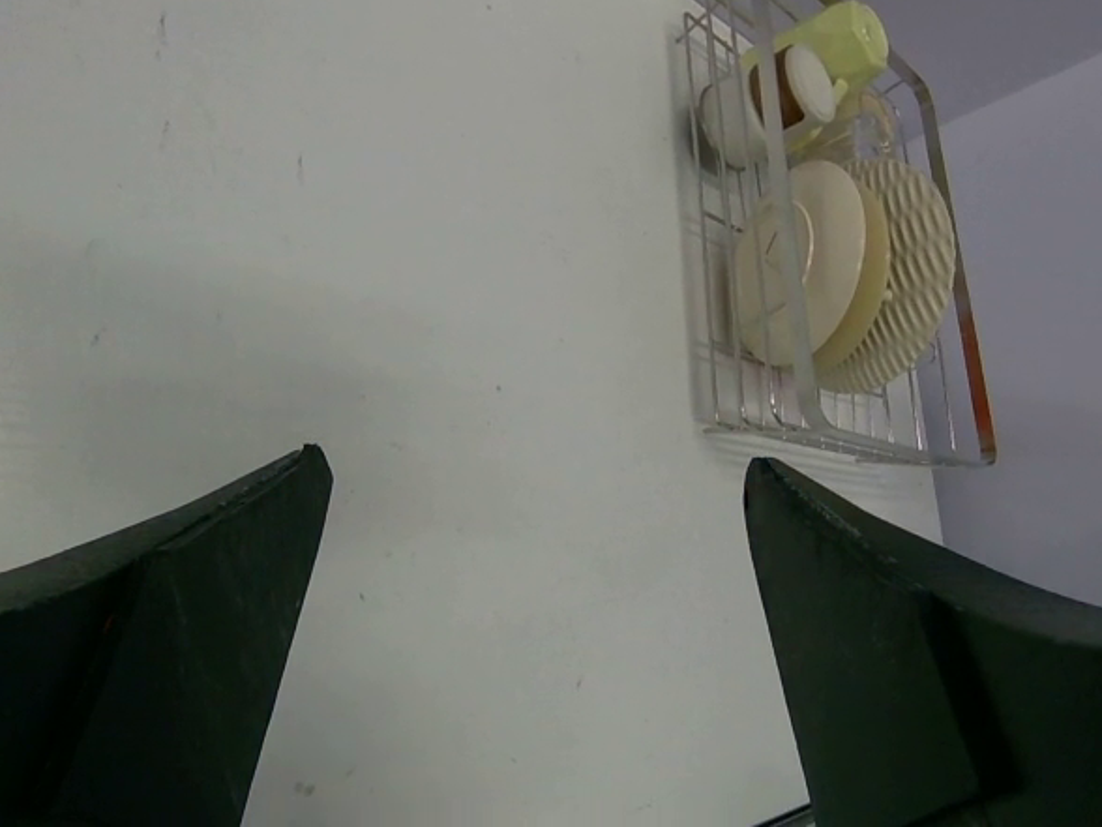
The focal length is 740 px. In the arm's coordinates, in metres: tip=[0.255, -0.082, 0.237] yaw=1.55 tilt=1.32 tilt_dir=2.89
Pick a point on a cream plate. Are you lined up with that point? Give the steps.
Cream plate: at (906, 325)
Spot straight below the gripper: (198, 556)
Gap right in the picture ≈ 0.382 m
Gap up in the picture ≈ 0.176 m
Picture right, in the arm's axes = (cos(yaw), sin(yaw)) = (cos(1.55), sin(1.55)) = (0.021, 1.000)
Picture up, in the arm's axes = (-sin(yaw), cos(yaw)) = (-1.000, 0.021)
Move = gap right × picture right + gap up × picture up = 0.382 × (0.021, 1.000) + 0.176 × (-1.000, 0.021) = (-0.168, 0.386) m
Target = tip + move = (0.255, -0.082) + (-0.168, 0.386) = (0.087, 0.304) m
Distance to move = √((-0.168)² + 0.386²) = 0.421 m
Lined up (within 0.02 m)? 0.421 ≥ 0.02, so no
